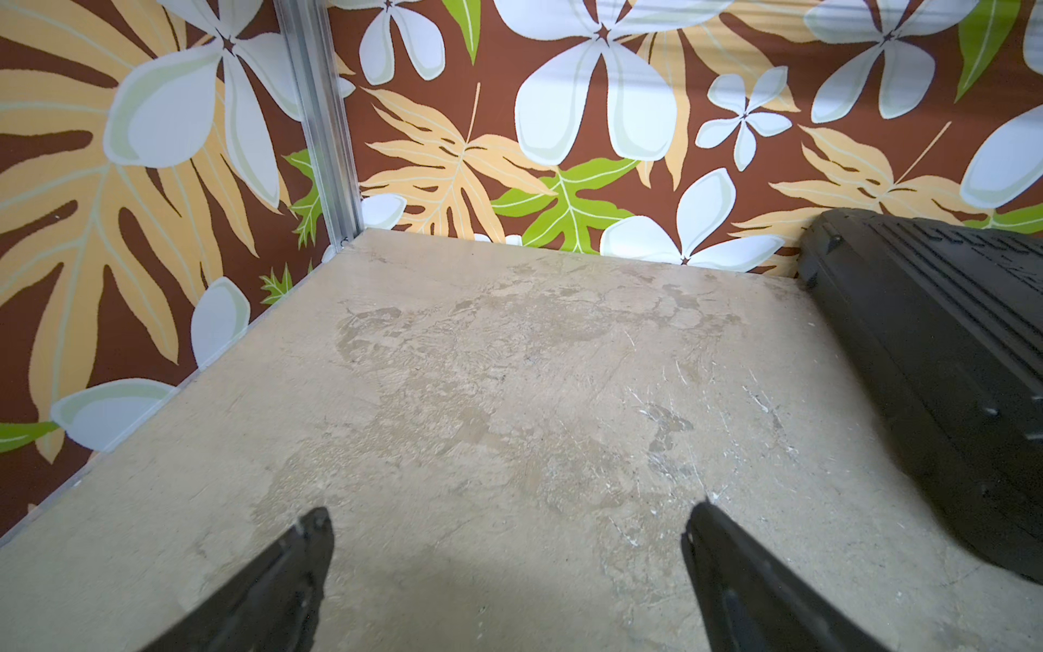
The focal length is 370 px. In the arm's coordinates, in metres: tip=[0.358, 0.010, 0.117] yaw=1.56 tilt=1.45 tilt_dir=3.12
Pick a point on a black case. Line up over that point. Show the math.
Black case: pixel (925, 290)
Where the gripper would land: below the image
Offset right in the image ≈ 0.310 m
Offset up in the image ≈ 0.186 m
Image right, in the arm's axes = (cos(yaw), sin(yaw)) = (cos(1.56), sin(1.56)) = (0.011, 1.000)
Image up, in the arm's axes = (-sin(yaw), cos(yaw)) = (-1.000, 0.011)
Move = offset right × image right + offset up × image up = 0.310 × (0.011, 1.000) + 0.186 × (-1.000, 0.011) = (-0.183, 0.312) m
Target = tip + move = (0.358, 0.010) + (-0.183, 0.312) = (0.175, 0.322) m
Distance to move = √((-0.183)² + 0.312²) = 0.362 m
Lined up before the move (within 0.02 m)? 0.362 ≥ 0.02, so no
